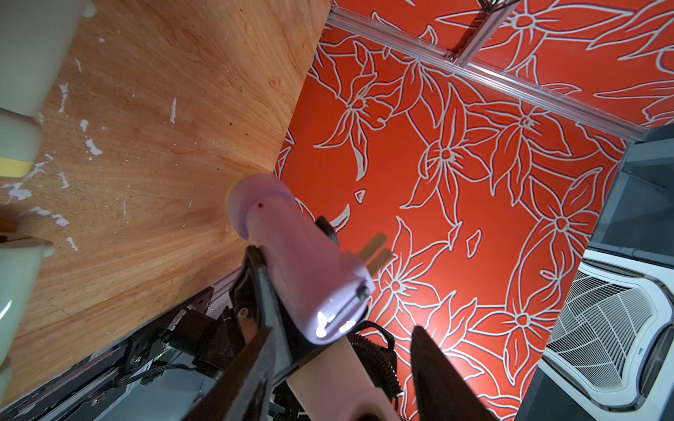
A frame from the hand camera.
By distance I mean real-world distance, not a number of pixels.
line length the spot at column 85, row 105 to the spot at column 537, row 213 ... 37 inches.
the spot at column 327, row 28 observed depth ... 29 inches.
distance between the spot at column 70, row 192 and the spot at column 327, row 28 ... 30 inches.
